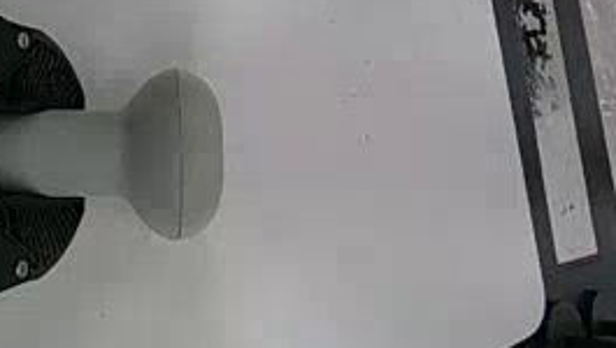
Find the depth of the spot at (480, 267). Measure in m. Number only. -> 0.442
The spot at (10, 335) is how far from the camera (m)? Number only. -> 0.199
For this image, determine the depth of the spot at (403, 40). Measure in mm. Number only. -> 415
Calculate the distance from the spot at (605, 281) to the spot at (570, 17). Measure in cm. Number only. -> 131.0
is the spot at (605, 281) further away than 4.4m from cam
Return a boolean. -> False
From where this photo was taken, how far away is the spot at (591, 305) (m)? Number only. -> 2.347
